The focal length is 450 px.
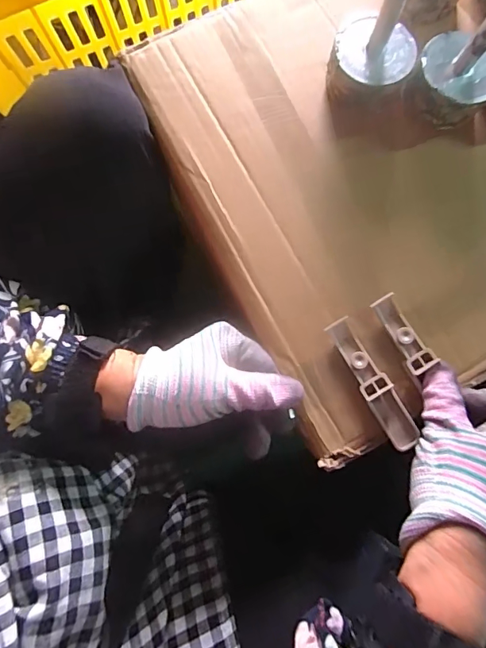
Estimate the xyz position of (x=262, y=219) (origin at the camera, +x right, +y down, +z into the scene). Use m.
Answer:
(0.015, -0.082, 0.334)

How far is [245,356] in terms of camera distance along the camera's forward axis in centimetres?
32.9

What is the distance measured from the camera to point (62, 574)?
1.006 feet

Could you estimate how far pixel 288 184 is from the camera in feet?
1.14

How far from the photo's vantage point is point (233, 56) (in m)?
0.35

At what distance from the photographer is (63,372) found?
0.31m

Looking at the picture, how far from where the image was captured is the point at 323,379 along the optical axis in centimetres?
33.5

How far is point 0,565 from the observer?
0.30m

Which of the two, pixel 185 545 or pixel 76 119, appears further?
pixel 185 545

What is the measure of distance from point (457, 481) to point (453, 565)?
0.134ft

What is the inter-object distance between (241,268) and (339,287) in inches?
3.07

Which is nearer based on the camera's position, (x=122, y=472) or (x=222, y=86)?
(x=222, y=86)

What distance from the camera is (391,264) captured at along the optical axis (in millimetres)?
344

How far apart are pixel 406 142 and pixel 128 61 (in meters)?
0.24

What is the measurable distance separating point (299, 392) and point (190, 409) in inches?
3.00

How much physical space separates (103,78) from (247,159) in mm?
124

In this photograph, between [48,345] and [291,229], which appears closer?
[48,345]

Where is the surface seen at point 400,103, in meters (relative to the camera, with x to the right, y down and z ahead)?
(0.127, -0.179, 0.333)

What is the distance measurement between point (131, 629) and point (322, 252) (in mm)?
310

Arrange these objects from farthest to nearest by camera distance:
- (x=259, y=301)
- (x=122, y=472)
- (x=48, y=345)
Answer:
(x=122, y=472) → (x=259, y=301) → (x=48, y=345)

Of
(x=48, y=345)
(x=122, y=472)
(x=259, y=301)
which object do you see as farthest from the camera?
(x=122, y=472)

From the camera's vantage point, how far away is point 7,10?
0.36 meters

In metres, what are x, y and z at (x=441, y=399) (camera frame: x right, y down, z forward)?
(0.133, 0.048, 0.303)
